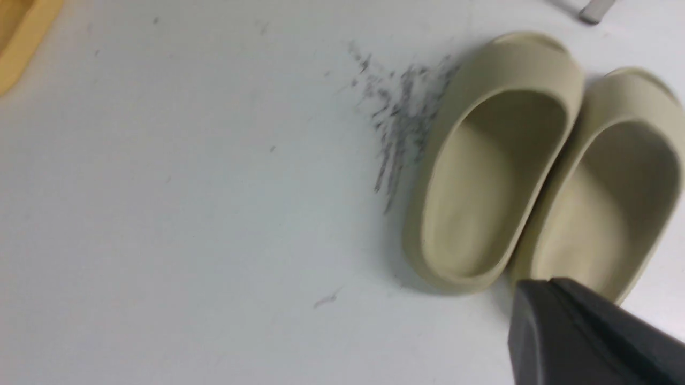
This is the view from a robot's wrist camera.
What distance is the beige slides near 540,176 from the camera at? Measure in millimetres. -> Approximately 402 millimetres.
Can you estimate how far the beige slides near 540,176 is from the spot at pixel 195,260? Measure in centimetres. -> Approximately 28.8 centimetres.
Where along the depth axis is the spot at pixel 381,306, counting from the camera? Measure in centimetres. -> Approximately 39.9 centimetres.
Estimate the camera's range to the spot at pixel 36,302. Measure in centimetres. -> Approximately 36.1 centimetres.
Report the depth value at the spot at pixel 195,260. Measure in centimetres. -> Approximately 38.5 centimetres.
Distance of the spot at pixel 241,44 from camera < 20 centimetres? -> No.
